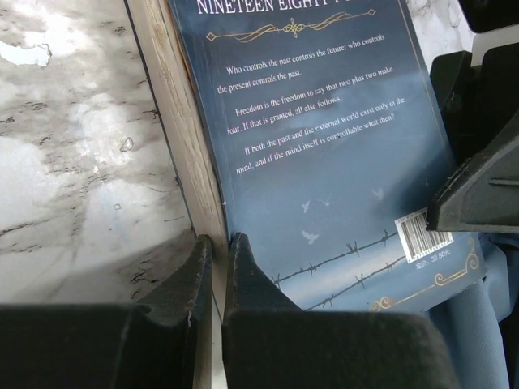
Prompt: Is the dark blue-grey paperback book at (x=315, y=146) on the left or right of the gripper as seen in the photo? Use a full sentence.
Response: To reach the dark blue-grey paperback book at (x=315, y=146), the hand has to go right.

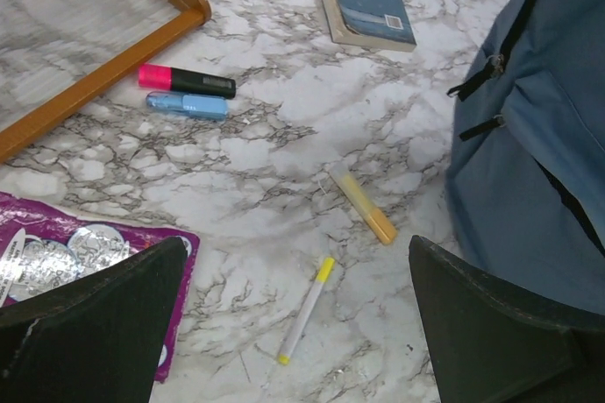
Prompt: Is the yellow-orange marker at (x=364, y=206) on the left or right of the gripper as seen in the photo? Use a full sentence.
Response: To reach the yellow-orange marker at (x=364, y=206), the hand has to go right.

